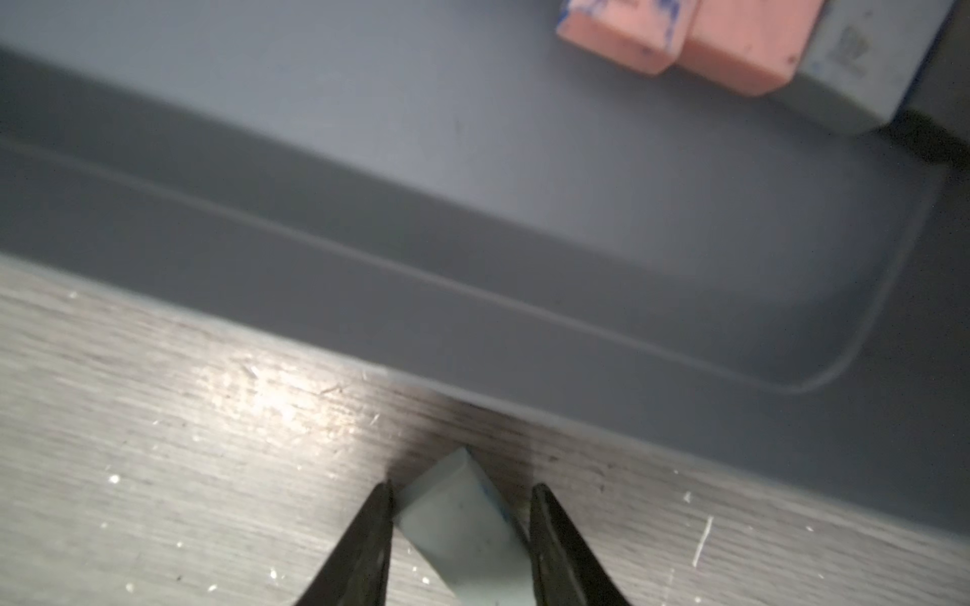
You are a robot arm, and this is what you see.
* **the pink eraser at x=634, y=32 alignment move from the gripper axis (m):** 0.031 right and 0.102 up
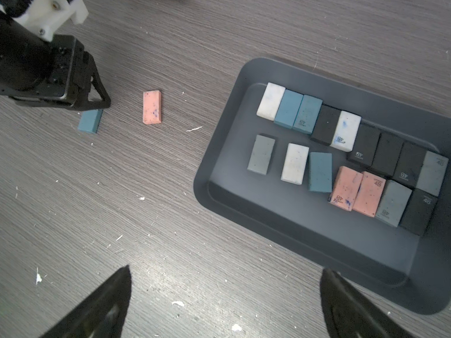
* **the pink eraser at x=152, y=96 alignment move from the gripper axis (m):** 0.116 left and 0.043 up
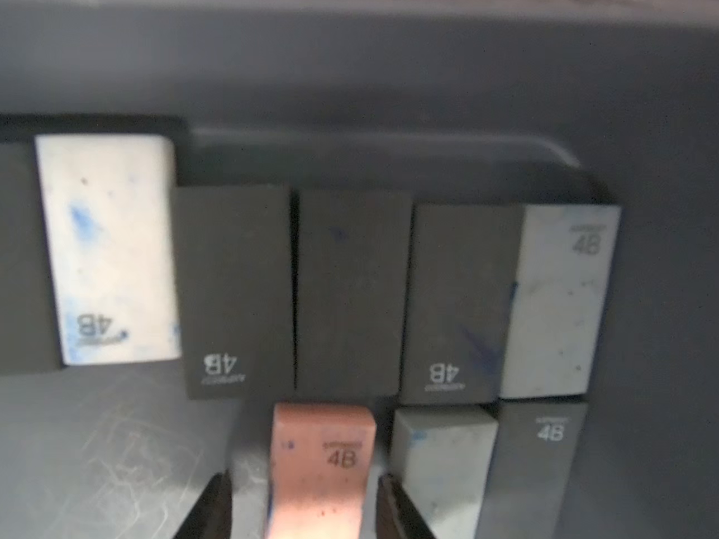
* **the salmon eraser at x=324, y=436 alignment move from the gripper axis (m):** 0.002 right and 0.017 up
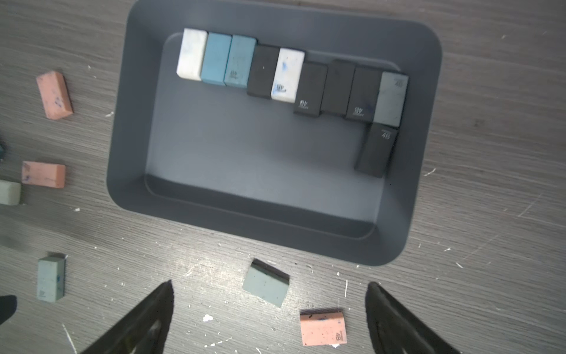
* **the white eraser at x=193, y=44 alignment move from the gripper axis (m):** 0.083 left and 0.110 up
